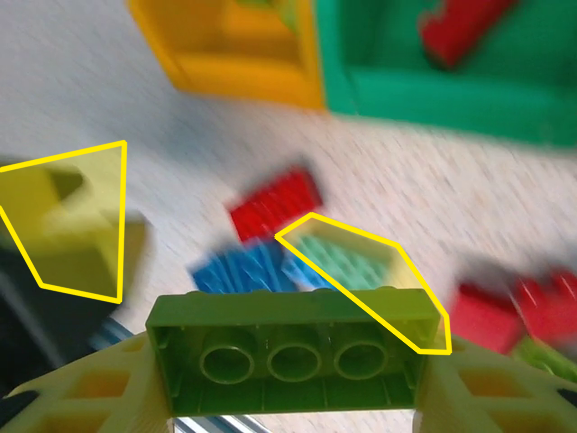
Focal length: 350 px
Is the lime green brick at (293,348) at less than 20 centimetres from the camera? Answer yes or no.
Yes.
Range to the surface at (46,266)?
12.5 centimetres.
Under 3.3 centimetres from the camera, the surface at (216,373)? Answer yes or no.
No.
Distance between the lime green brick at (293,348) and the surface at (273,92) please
16.8 centimetres.
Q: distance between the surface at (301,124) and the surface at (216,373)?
19.3 centimetres.
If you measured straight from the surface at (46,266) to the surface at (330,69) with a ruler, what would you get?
14.9 centimetres.
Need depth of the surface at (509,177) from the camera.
19.1 centimetres.
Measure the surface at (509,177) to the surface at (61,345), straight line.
22.9 centimetres.
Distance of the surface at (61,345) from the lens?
13.7 centimetres.
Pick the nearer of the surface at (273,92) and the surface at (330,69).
The surface at (330,69).
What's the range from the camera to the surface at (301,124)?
24.3 centimetres.
